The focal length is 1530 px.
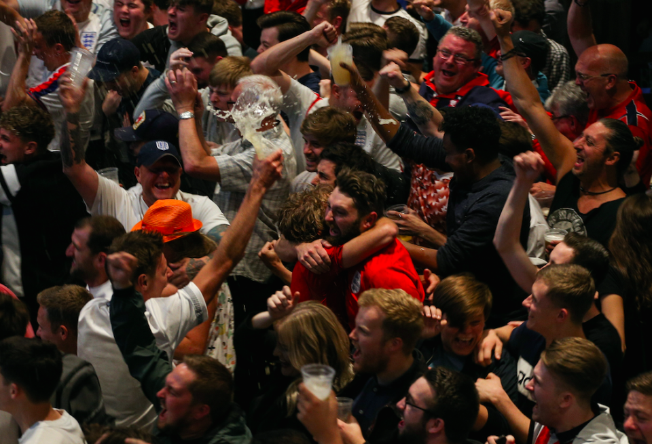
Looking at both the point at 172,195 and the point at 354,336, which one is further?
the point at 172,195

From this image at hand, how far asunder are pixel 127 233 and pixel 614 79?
4283mm

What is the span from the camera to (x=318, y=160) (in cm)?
959

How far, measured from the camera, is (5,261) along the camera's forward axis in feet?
33.6

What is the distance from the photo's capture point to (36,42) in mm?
13586

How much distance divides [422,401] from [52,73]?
8.42 m

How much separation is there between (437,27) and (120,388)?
724cm

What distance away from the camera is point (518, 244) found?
7.65 m

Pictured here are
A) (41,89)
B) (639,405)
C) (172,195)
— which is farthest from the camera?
(41,89)

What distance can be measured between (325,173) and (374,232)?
1315 mm

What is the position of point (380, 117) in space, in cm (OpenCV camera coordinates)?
(35, -67, 977)

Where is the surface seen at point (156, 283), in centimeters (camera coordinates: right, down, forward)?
(-81, 29, 732)

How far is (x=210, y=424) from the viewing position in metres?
6.29

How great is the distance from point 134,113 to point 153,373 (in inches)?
227

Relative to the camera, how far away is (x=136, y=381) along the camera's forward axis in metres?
7.05

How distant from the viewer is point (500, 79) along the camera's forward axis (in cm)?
1246

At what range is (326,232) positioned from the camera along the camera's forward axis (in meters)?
8.09

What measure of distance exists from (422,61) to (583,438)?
8829mm

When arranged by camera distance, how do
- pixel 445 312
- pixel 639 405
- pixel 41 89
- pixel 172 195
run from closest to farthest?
pixel 639 405 → pixel 445 312 → pixel 172 195 → pixel 41 89

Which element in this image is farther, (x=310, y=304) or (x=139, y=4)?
(x=139, y=4)

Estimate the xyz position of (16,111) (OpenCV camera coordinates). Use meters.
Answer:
(-2.08, -0.74, 10.33)

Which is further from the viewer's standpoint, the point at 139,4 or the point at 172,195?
the point at 139,4

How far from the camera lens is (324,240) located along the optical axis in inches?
306
